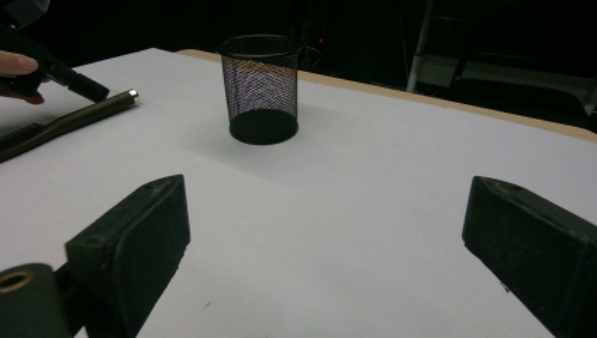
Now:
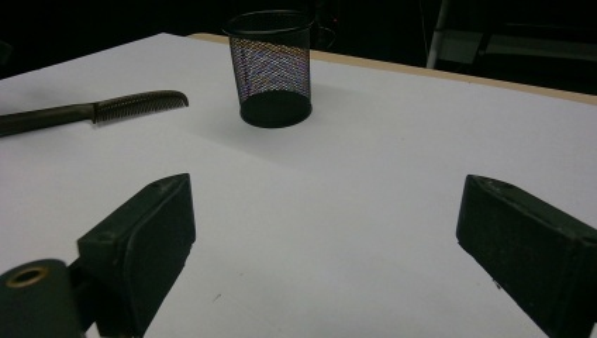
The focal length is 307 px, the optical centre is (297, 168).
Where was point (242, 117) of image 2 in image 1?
[232, 134]
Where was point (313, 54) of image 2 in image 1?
[300, 75]
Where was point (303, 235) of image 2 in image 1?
[289, 247]
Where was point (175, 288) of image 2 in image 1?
[165, 297]
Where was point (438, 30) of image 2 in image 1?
[418, 54]
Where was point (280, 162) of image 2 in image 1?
[268, 177]
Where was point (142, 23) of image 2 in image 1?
[130, 36]
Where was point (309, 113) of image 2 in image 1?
[295, 131]
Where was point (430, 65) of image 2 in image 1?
[410, 88]
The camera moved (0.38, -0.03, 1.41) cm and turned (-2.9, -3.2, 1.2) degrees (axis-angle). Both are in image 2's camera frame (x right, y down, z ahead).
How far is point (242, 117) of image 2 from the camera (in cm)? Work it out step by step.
Same point in image 1: (232, 134)
Lens distortion: small
Corrected for the turn = (232, 134) rotated by (2.9, 3.2, -1.2) degrees = (248, 120)
Shift in x = 248 - 242 = 6 px, too small to triangulate
Depth by eye ≈ 34.4 cm
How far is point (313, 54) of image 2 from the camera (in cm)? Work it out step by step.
Same point in image 1: (300, 75)
Lens distortion: small
Corrected for the turn = (300, 75) rotated by (2.9, 3.2, -1.2) degrees = (315, 57)
Shift in y = 57 - 54 = 3 px, too small to triangulate
Depth by eye ≈ 56.8 cm
